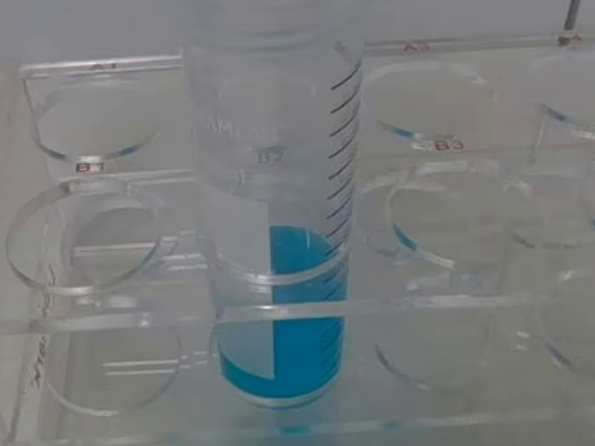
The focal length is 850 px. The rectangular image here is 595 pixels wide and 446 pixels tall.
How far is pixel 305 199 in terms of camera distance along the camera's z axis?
145mm

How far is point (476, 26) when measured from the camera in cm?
32.8

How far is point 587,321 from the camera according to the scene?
0.837ft

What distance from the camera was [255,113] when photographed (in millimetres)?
133

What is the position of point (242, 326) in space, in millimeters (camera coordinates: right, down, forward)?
(-12, 21, 169)

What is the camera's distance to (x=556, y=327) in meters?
0.255

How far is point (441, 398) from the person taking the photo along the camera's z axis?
0.243 m

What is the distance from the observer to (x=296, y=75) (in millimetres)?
128

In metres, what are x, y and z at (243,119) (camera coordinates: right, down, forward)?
(-0.009, -0.016, 0.134)

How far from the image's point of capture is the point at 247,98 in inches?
5.16

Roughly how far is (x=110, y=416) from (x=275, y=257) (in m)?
0.108

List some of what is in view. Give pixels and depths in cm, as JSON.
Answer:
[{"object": "blue-pigment tube", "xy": [280, 179], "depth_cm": 14.2}]

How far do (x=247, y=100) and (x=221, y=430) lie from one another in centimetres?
12.9

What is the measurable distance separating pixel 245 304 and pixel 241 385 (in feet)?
0.104
